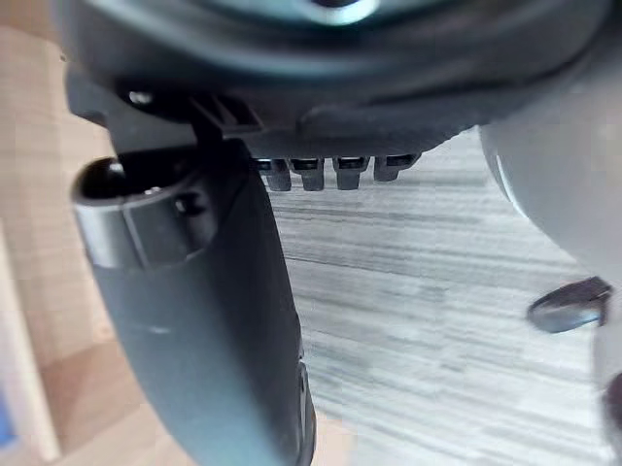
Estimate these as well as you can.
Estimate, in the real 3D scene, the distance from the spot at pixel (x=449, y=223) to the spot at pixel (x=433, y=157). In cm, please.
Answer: 13.3
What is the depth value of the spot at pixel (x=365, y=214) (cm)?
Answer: 64.6
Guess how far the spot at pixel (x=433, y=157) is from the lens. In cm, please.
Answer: 56.9
